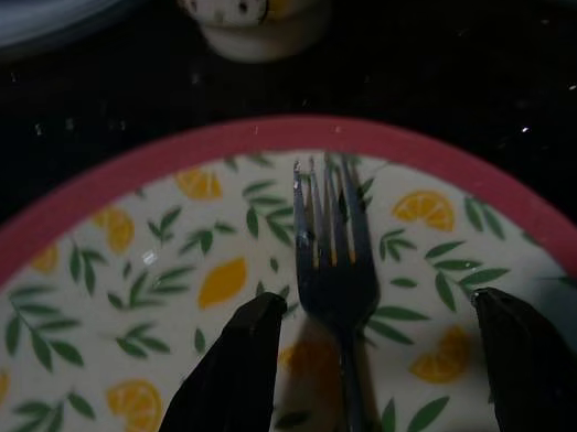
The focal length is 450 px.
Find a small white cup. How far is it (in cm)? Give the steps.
Pixel: (249, 22)
Endpoints: (199, 23), (327, 23)
Size in pixels = 327 - 199 = 128 px
Real size: about 6.3 cm
Depth = focal length * real size / size in pixels = 450 * 6.3 / 128 = 22.1 cm
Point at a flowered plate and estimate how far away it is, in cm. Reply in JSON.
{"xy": [121, 276], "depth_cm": 14.6}
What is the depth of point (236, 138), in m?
0.171
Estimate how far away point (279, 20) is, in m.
0.206
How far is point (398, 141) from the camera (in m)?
0.163
